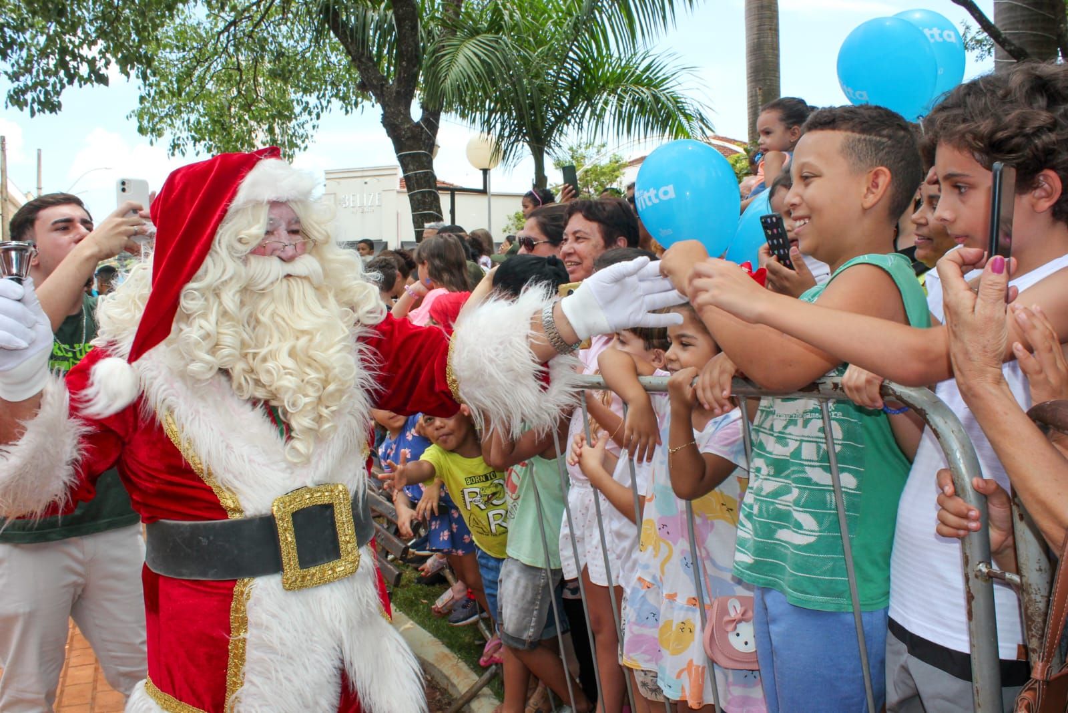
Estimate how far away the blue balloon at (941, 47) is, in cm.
321.1
